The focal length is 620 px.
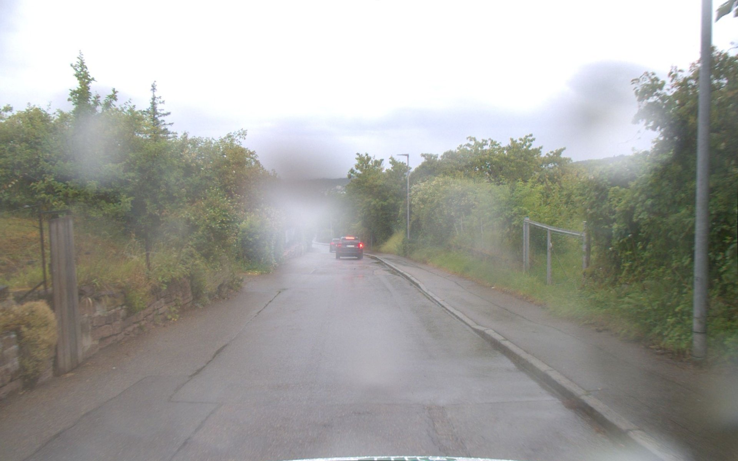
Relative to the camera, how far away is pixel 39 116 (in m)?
15.1

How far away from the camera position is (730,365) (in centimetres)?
622

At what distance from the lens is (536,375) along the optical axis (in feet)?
22.2

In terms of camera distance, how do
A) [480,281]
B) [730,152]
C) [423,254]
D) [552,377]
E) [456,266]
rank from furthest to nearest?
[423,254]
[456,266]
[480,281]
[730,152]
[552,377]

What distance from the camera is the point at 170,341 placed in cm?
881

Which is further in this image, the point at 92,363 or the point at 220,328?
the point at 220,328

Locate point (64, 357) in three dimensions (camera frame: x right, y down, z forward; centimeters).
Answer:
(-332, 134, 664)

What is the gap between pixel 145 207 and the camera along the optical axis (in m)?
15.1

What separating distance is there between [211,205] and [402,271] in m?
12.5

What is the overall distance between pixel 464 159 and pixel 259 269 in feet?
59.9

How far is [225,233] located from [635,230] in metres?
8.28

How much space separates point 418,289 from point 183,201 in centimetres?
683

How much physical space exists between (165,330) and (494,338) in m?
4.99

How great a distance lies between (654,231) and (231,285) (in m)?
10.0

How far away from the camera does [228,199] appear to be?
14676 mm

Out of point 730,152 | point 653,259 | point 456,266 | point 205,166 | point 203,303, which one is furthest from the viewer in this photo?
point 456,266

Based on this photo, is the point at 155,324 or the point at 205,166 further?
the point at 205,166

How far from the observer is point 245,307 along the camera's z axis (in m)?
13.0

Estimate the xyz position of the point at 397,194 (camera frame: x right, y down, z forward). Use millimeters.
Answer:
(2037, -2769, 56080)

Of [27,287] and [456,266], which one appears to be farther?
[456,266]

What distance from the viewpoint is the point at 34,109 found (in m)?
15.2

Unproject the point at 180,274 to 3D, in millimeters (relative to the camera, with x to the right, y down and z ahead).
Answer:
(-3318, 774, 10553)

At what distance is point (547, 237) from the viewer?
56.3 ft
